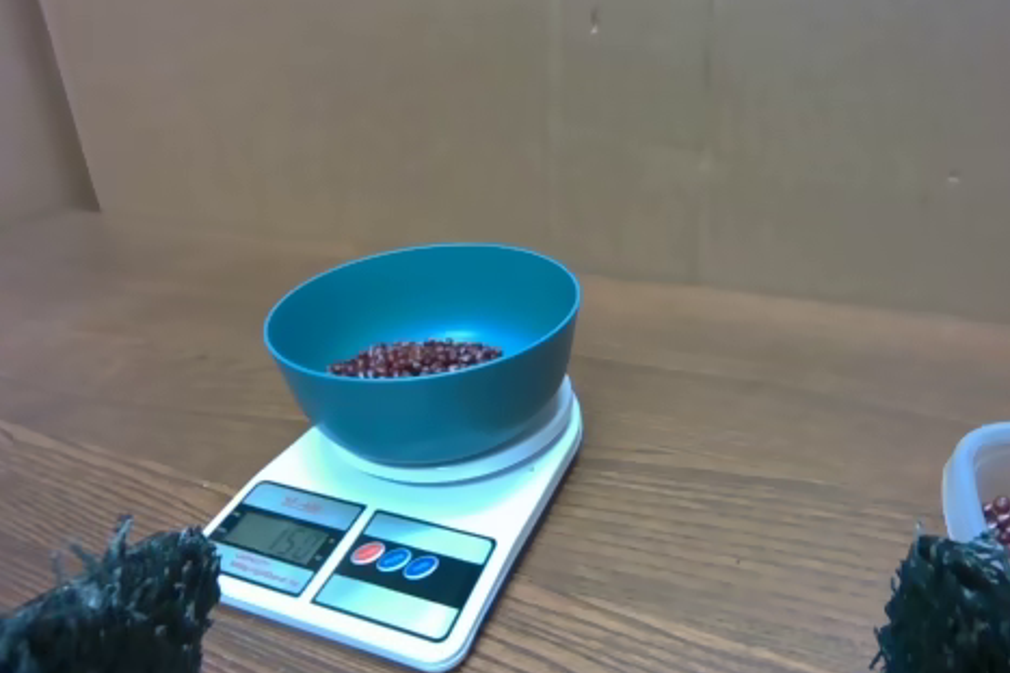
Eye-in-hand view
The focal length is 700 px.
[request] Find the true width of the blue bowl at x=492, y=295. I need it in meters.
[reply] about 0.136 meters
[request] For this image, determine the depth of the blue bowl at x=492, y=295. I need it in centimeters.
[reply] about 45.2 centimeters
